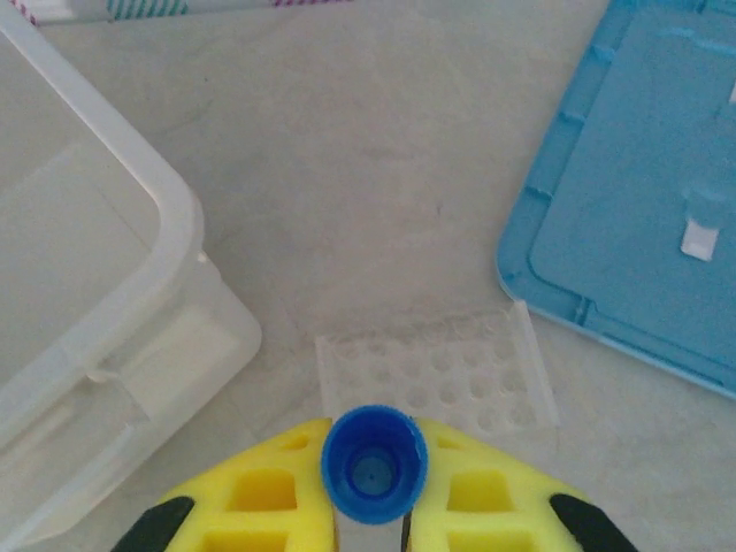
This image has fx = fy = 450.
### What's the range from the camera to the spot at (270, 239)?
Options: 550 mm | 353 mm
353 mm

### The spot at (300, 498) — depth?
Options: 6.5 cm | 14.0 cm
6.5 cm

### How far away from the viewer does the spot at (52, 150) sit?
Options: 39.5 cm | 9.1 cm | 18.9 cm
39.5 cm

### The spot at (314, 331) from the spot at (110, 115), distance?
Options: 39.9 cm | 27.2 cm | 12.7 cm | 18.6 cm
18.6 cm

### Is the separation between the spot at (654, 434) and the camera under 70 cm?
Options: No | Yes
Yes

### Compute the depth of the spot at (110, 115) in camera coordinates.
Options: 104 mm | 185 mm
185 mm

